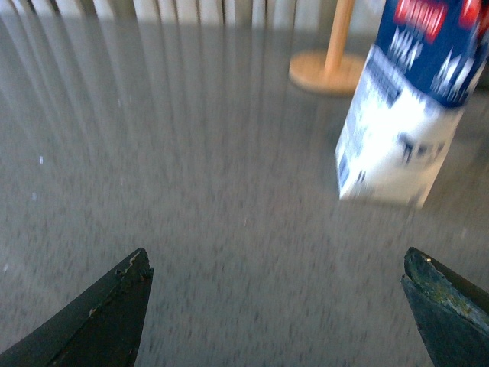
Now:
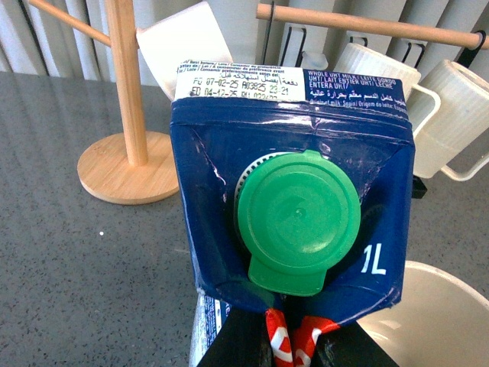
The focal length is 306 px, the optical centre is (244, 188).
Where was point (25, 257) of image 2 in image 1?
[287, 116]
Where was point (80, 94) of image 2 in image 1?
[255, 34]
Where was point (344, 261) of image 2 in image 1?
out of view
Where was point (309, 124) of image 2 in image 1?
out of view
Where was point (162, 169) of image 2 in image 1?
[352, 72]
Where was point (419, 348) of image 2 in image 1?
out of view
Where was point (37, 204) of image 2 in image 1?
[274, 93]
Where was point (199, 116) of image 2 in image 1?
out of view
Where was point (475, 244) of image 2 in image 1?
out of view
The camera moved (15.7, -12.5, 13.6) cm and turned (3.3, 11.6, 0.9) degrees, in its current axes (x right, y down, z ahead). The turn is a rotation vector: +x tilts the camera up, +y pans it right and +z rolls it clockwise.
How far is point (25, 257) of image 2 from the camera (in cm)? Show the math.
Match in image 1: (287, 116)
Lens distortion: small
Corrected for the turn = (287, 116) rotated by (-3.3, -11.6, -0.9) degrees = (224, 135)
Parallax in x = 224 - 25 = 199 px
Pixels from centre = 224 - 244 = -20 px
Depth = (focal length * move right - pixels from centre * move ahead) / parallax = (306 * 15.7 - (-20) * 13.6) / 199 = (4804.2 - (-272)) / 199 = 5076.2 / 199 = 25.5 cm
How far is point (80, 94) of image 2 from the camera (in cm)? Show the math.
Match in image 1: (255, 34)
Lens distortion: small
Corrected for the turn = (255, 34) rotated by (-3.3, -11.6, -0.9) degrees = (191, 54)
Parallax in x = 191 - 80 = 111 px
Pixels from centre = 191 - 244 = -53 px
Depth = (focal length * move right - pixels from centre * move ahead) / parallax = (306 * 15.7 - (-53) * 13.6) / 111 = (4804.2 - (-720.8)) / 111 = 5525 / 111 = 49.8 cm
